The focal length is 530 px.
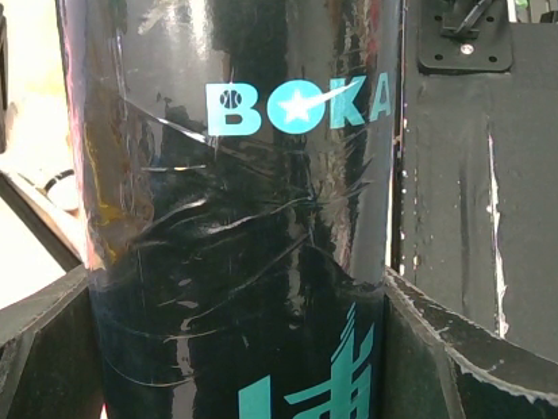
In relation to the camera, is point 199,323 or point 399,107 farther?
point 399,107

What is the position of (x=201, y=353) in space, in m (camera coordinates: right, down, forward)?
(-0.013, 0.024, 0.090)

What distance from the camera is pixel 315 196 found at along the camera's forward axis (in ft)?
0.278

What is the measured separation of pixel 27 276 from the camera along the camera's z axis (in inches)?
13.83

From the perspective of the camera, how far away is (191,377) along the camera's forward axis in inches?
3.60

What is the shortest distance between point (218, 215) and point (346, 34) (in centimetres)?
3.4

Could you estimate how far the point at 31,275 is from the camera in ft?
1.153

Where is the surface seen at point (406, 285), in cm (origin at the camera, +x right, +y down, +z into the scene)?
(2.9, 1.7, 12.1)

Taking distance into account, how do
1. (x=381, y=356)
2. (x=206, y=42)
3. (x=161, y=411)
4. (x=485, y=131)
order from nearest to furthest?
(x=206, y=42)
(x=161, y=411)
(x=381, y=356)
(x=485, y=131)

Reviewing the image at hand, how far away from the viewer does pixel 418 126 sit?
1.285 feet

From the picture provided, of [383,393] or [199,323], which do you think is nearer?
[199,323]

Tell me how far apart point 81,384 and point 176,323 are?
3.9cm

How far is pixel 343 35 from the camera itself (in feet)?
0.261

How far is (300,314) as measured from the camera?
9.0 cm

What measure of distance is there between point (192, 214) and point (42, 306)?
0.140 feet

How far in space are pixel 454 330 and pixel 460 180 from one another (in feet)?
0.965

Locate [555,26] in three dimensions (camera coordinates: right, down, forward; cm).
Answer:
(22.0, -14.6, 41.2)

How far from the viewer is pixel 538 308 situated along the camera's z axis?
32.9 cm

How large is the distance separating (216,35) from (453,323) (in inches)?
2.60

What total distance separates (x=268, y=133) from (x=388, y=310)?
0.053m

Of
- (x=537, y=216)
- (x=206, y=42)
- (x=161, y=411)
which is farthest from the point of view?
(x=537, y=216)

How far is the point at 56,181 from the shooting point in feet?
1.270

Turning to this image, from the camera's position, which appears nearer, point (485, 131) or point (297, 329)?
point (297, 329)
